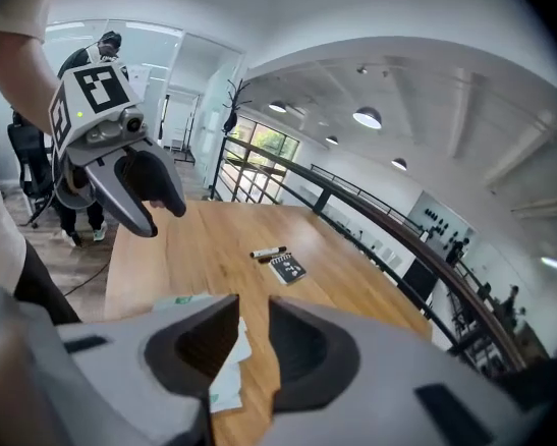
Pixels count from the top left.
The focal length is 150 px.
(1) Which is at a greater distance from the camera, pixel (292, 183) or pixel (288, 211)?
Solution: pixel (292, 183)
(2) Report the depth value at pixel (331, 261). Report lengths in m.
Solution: 0.61 meters
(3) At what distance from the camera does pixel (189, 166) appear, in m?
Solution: 3.21 meters
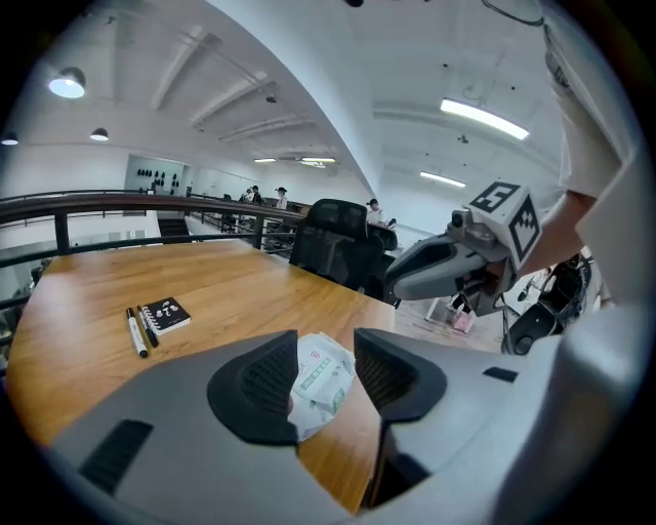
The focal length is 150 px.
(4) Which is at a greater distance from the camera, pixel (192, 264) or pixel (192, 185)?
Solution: pixel (192, 185)
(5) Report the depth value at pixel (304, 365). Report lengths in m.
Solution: 0.22 meters
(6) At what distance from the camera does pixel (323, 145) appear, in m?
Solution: 4.33 meters
